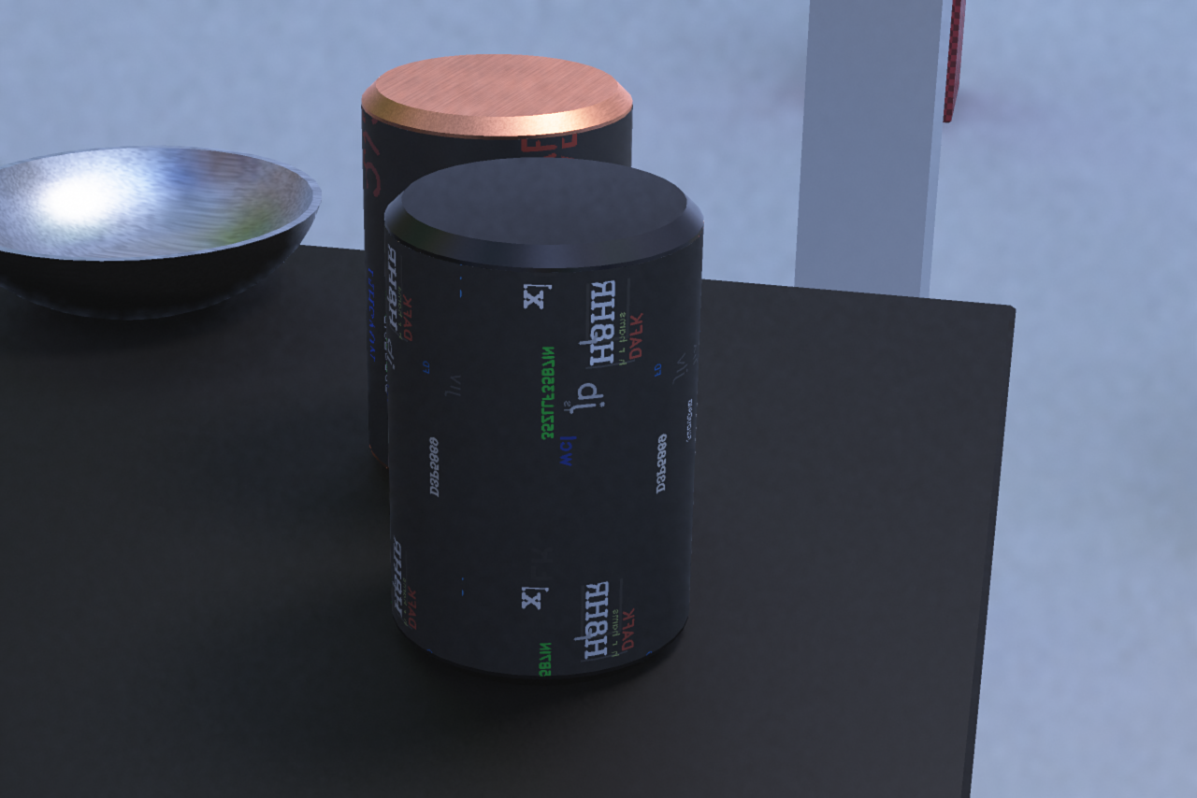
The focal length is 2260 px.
less depth (point <636, 783> vs point <188, 222>) ... point <636, 783>
measured depth of point <593, 163> (cm) ... 54.8
sensor-to-point <584, 710> distance (cm) ... 52.3
point <665, 588> range from camera (cm) ... 53.6
